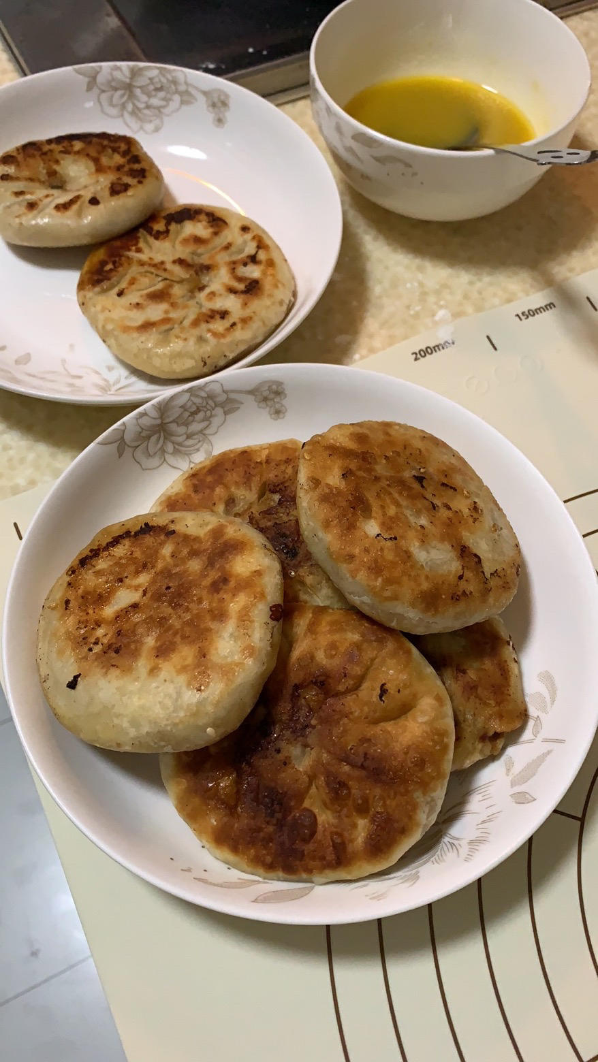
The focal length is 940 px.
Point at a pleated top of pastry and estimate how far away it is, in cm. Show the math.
Pixel: (187, 290)
Edges: (83, 311), (289, 271)
Apparent size = sqrt((289 - 83)**2 + (311 - 271)**2) = 210 px
Real size ~ 9.2 cm
Distance = focal length * real size / apparent size = 940 * 9.2 / 210 = 41.2 cm
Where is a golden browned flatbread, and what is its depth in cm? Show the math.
Pixel: (325, 758)
Edges: (223, 859), (421, 657)
Apparent size = sqrt((421 - 223)**2 + (859 - 657)**2) = 283 px
Real size ~ 9.3 cm
Distance = focal length * real size / apparent size = 940 * 9.3 / 283 = 30.9 cm
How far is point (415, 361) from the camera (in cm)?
43.1
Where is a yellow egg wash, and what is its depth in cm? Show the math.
Pixel: (440, 111)
Edges: (349, 101), (531, 124)
Apparent size = sqrt((531 - 349)**2 + (124 - 101)**2) = 183 px
Real size ~ 9.2 cm
Distance = focal length * real size / apparent size = 940 * 9.2 / 183 = 47.3 cm
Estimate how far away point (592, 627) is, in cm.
33.3
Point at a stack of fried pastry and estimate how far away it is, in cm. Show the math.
Pixel: (297, 642)
Edges: (68, 728), (518, 566)
Apparent size = sqrt((518 - 68)**2 + (728 - 566)**2) = 478 px
Real size ~ 15.9 cm
Distance = focal length * real size / apparent size = 940 * 15.9 / 478 = 31.3 cm
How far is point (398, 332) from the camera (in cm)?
44.7
